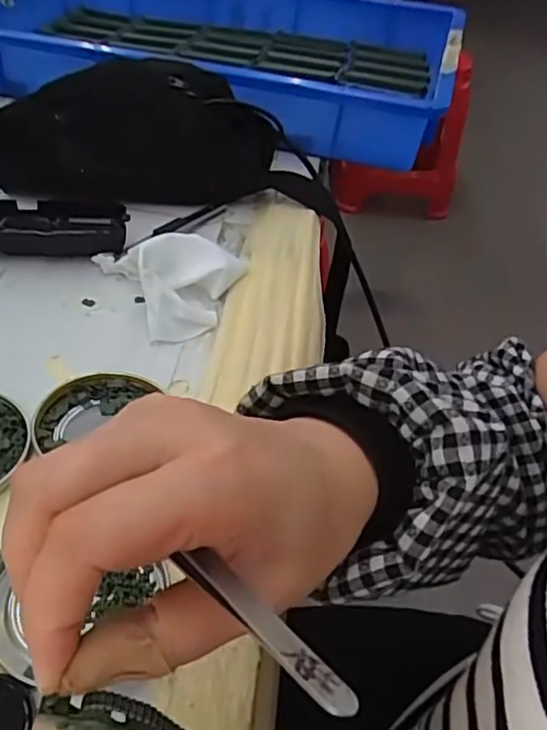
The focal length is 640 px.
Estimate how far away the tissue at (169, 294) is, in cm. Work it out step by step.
Endpoints: (93, 262), (247, 262)
Physical size ~ 10.5 cm
Size in the image = 247 - 93 = 154 px
Depth = focal length * physical size / size in the image = 640 * 10.5 / 154 = 43.6 cm
